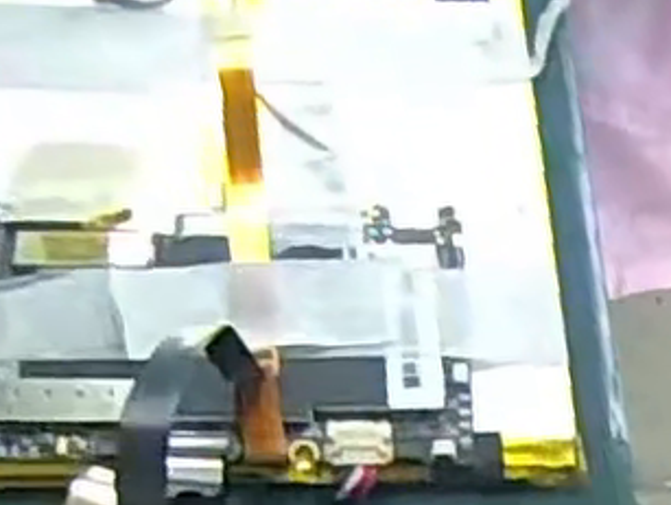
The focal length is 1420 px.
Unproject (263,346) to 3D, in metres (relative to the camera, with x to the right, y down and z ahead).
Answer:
(-0.013, 0.017, 0.261)

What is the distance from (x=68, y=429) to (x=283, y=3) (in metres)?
0.111

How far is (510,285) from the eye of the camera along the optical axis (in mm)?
273

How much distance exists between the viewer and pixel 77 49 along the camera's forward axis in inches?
12.15

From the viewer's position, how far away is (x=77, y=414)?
0.254 metres

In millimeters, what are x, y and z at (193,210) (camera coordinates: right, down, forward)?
(-28, -8, 283)

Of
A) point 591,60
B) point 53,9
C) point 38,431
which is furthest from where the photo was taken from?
point 591,60

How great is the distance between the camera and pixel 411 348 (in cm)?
26.1

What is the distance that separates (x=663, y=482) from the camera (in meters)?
1.067

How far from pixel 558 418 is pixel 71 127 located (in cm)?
11.7

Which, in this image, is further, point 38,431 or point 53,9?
point 53,9

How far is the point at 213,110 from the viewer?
0.295 metres

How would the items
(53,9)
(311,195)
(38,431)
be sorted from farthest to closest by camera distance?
1. (53,9)
2. (311,195)
3. (38,431)

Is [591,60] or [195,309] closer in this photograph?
[195,309]

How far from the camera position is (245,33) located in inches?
12.17

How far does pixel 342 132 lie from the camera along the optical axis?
29.4cm

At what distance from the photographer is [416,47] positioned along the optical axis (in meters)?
0.310

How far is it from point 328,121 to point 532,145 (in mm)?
43

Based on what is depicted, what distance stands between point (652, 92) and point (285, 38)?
0.347 m

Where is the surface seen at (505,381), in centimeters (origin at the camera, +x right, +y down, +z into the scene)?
(3.1, 2.4, 26.1)

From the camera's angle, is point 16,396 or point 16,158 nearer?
point 16,396

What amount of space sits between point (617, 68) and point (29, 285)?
396 mm

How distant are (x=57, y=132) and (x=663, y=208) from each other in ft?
1.677
